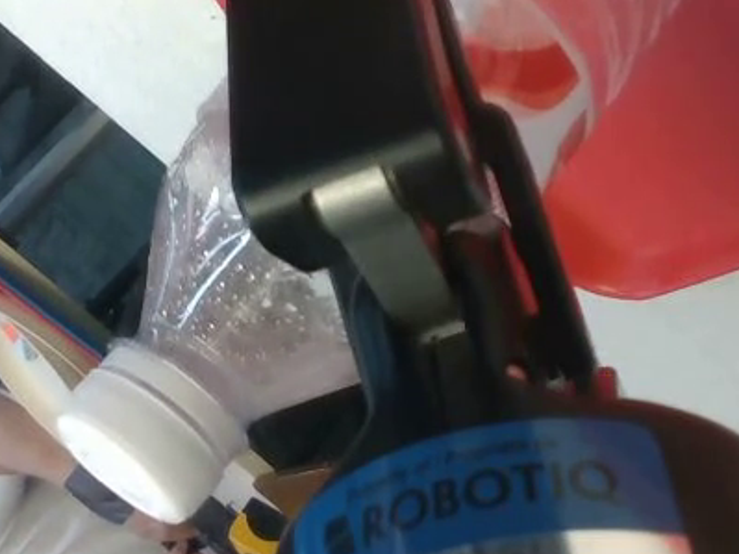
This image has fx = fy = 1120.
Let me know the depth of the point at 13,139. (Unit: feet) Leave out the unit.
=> 5.2
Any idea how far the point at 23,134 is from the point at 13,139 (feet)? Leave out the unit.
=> 0.1
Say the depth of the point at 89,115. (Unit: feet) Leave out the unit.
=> 5.3
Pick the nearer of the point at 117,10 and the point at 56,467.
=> point at 117,10
